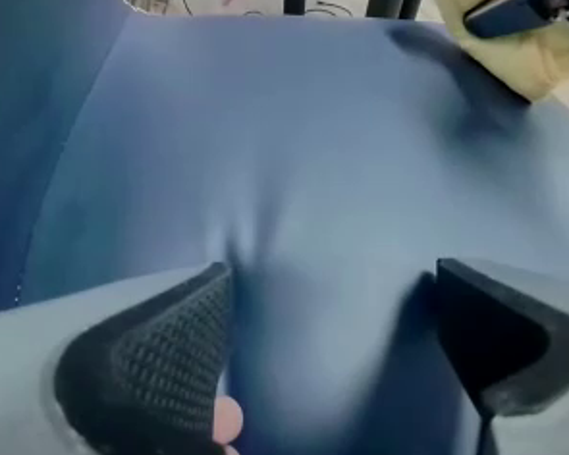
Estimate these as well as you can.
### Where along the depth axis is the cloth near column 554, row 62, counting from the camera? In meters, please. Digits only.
0.139

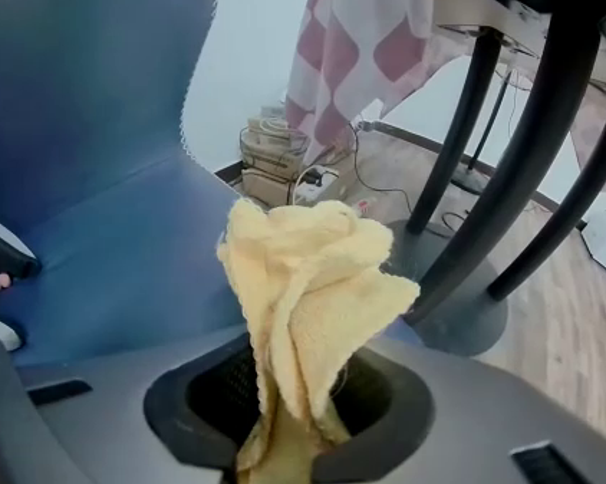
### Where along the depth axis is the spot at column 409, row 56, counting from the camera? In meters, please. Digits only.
0.140

